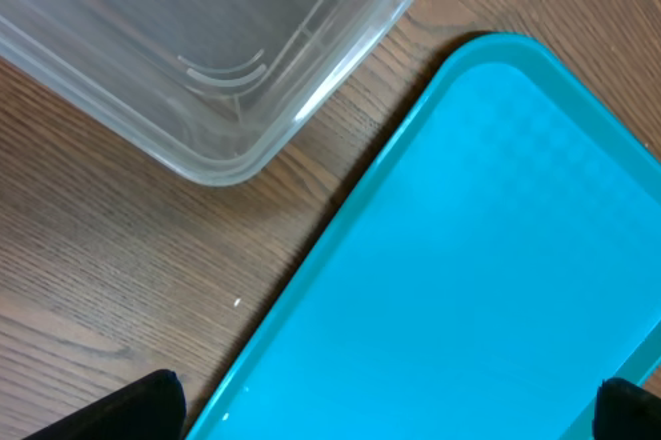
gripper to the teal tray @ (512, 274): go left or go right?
Confirmed: right.
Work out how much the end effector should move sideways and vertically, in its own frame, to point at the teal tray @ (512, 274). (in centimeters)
You'd move 8.9 centimeters to the right and 8.7 centimeters down.
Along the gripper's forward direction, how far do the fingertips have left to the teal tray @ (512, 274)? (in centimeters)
Around 20.1 centimeters to go.
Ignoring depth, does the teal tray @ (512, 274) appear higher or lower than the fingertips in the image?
In the image, the teal tray @ (512, 274) appears higher than the fingertips.
